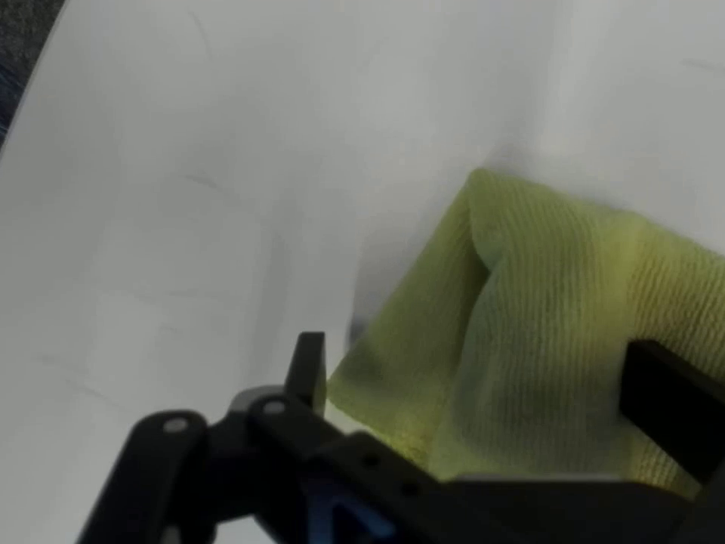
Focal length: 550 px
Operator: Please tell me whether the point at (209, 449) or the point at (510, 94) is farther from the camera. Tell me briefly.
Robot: The more distant is the point at (510, 94).
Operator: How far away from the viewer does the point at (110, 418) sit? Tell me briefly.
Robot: Approximately 20.7 cm.
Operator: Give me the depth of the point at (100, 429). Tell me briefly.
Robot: I'd say 20.9 cm.
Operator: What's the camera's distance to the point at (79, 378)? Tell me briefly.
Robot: Roughly 20.7 cm from the viewpoint.
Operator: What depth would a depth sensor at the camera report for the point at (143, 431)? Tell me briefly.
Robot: Roughly 10.6 cm.
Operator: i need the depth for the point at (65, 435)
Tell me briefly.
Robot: 21.3 cm.
